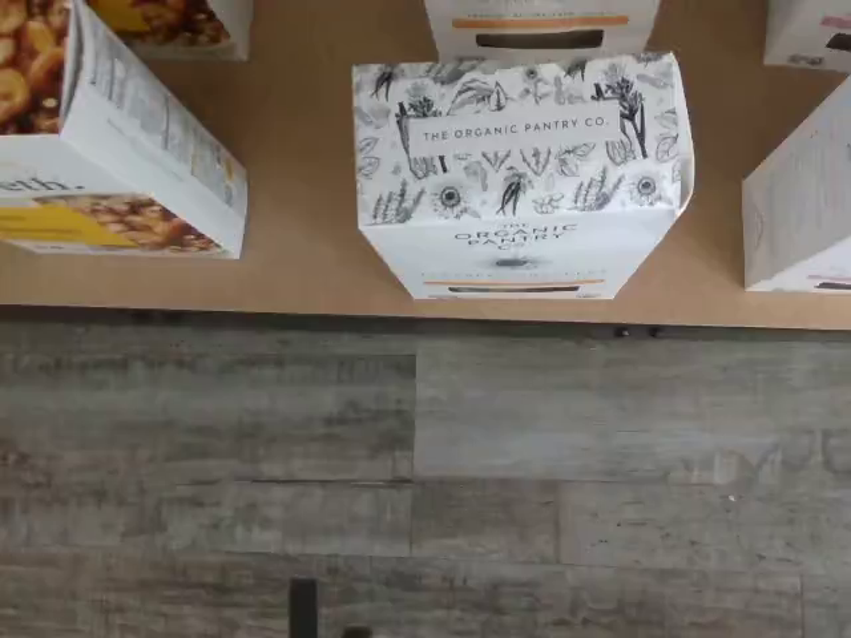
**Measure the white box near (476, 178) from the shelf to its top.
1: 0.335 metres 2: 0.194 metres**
2

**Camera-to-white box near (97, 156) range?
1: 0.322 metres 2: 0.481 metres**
1

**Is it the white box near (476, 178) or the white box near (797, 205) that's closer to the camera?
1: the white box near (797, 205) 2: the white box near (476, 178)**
2

